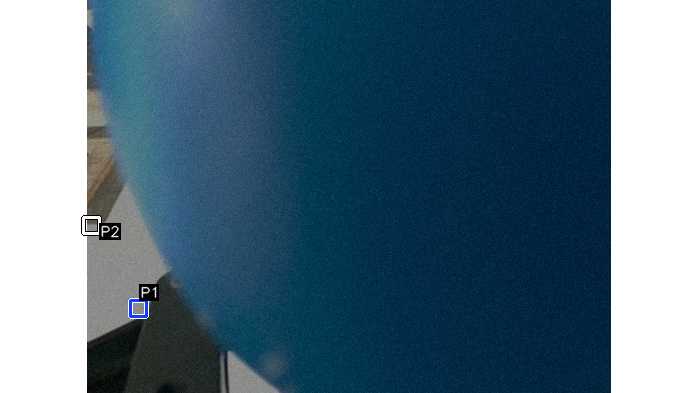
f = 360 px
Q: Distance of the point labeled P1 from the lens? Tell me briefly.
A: Depth: 96.7 cm.
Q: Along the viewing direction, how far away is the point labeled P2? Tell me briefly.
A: I'd say 119.4 cm.
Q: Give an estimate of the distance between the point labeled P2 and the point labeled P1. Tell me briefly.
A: I'd say 44.1 cm.
